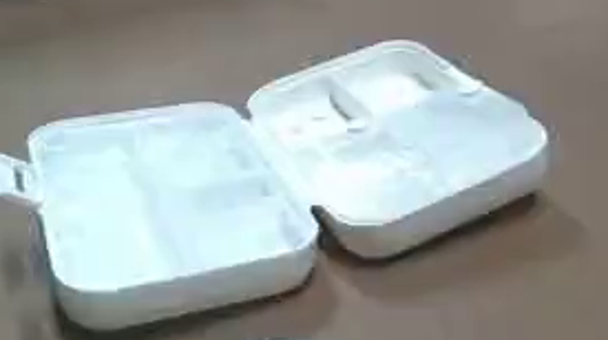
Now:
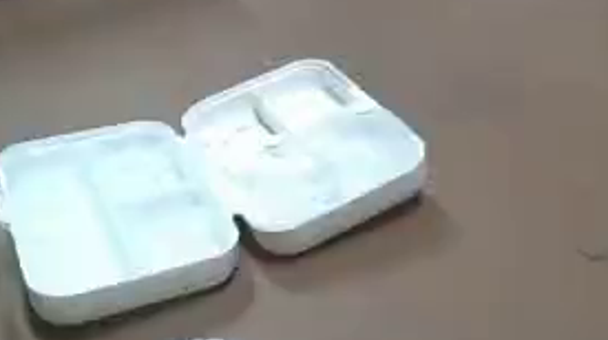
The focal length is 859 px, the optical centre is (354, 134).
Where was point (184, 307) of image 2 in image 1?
[247, 317]
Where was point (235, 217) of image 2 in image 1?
[313, 209]
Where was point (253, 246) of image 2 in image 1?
[333, 247]
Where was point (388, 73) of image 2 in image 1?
[483, 65]
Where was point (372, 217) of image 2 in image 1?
[478, 218]
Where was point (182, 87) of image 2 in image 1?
[246, 75]
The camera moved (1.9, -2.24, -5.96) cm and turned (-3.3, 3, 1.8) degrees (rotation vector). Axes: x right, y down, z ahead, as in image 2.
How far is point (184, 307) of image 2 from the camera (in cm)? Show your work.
Match in image 1: (247, 317)
Lens distortion: small
With the camera's turn undone = (247, 317) rotated by (3.3, -3, -1.8) degrees = (207, 271)
Disparity in y = 271 - 307 = -36 px
Pixels from centre = 271 - 134 = 137 px
Depth = (focal length * move down - pixels from centre * move ahead) / disparity = (859 * (-2.24) - 137 * (-5.96)) / (-36) = (-1924.16 - (-816.52)) / (-36) = -1107.64 / (-36) = 30.8 cm
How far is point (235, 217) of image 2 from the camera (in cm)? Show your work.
Match in image 1: (313, 209)
Lens distortion: small
With the camera's turn undone = (313, 209) rotated by (3.3, -3, -1.8) degrees = (270, 161)
Disparity in y = 161 - 217 = -56 px
Pixels from centre = 161 - 134 = 27 px
Depth = (focal length * move down - pixels from centre * move ahead) / disparity = (859 * (-2.24) - 27 * (-5.96)) / (-56) = (-1924.16 - (-160.92)) / (-56) = -1763.24 / (-56) = 31.5 cm
